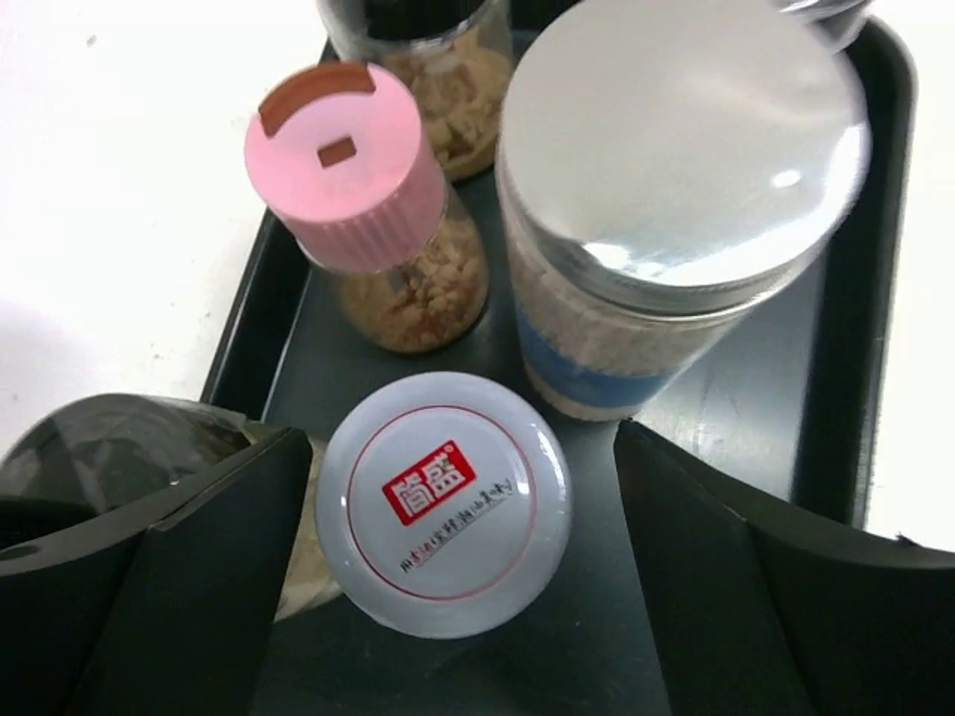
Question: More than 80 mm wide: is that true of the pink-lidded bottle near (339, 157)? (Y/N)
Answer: N.

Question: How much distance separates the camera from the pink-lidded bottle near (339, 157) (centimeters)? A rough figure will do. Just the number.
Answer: 15

